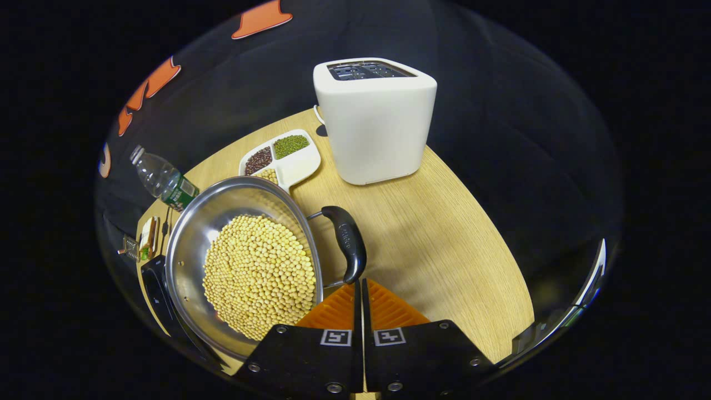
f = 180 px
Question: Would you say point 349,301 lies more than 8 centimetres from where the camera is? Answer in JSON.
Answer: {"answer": true}

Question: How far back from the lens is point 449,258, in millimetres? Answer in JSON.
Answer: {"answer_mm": 165}

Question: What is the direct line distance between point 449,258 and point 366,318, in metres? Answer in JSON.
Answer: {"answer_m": 0.121}

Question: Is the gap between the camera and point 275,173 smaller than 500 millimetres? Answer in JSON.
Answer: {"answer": true}

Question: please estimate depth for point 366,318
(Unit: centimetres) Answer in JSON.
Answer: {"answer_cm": 8.7}

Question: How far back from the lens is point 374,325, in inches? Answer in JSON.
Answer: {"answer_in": 3.1}

